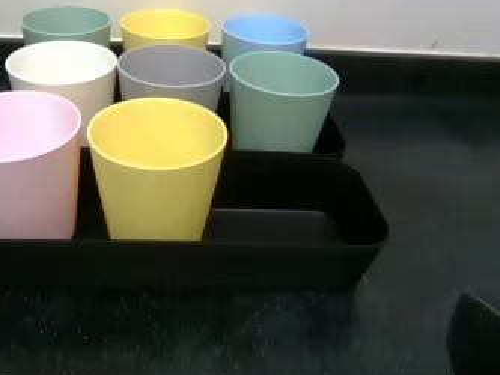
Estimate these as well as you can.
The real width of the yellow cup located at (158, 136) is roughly 6.4 centimetres.
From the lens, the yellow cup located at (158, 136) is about 29.5 centimetres away.
